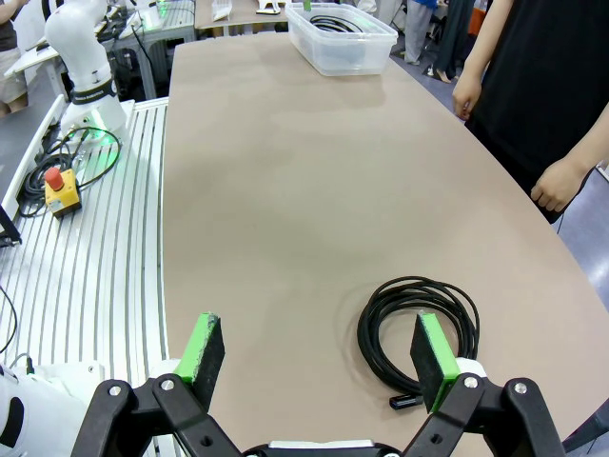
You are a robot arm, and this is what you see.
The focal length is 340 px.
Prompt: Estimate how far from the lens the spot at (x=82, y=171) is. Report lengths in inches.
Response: About 28.6 in.

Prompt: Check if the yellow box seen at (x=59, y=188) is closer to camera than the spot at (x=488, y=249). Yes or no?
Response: No.

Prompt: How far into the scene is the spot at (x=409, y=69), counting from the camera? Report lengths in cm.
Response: About 316.3 cm.

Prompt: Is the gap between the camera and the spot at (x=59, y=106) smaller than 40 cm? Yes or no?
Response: No.

